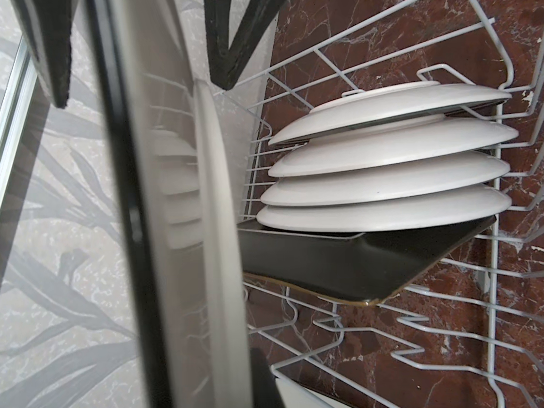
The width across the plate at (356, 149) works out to 0.9 in.
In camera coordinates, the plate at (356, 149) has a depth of 8.9 in.
